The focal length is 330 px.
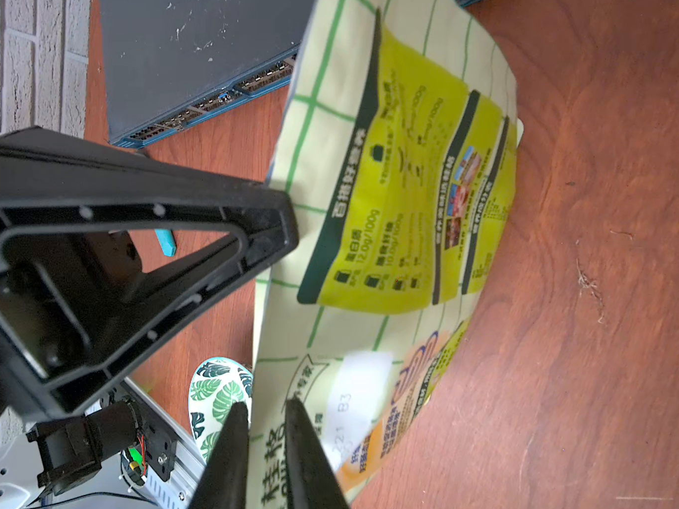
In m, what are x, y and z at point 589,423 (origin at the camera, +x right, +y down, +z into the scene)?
(0.146, 0.094, 0.246)

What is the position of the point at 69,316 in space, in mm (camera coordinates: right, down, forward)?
(-70, 15, 75)

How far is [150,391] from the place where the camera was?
1.528 ft

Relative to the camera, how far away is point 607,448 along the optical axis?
24.4 cm

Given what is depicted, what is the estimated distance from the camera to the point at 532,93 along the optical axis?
0.789ft

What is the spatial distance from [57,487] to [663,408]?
558 mm

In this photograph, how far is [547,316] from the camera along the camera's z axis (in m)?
0.25

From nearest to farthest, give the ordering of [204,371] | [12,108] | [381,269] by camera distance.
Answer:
[381,269], [204,371], [12,108]

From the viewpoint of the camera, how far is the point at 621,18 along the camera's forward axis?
0.22m

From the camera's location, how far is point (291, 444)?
0.259 feet

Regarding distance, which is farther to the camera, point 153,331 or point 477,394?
point 477,394

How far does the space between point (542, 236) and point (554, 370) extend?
0.08 m

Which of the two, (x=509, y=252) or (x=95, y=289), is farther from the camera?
(x=509, y=252)

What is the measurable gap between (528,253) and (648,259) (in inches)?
2.09

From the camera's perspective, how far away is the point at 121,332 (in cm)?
8.1

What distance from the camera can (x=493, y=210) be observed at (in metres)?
0.19

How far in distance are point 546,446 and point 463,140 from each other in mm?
211

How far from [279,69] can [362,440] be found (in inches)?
10.88

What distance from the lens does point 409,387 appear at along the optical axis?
16.6cm

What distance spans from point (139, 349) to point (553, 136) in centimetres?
25.9

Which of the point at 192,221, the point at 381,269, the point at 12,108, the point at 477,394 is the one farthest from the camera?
the point at 12,108

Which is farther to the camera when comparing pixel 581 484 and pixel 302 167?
pixel 581 484

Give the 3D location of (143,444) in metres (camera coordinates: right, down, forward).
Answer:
(-0.288, 0.260, 0.456)
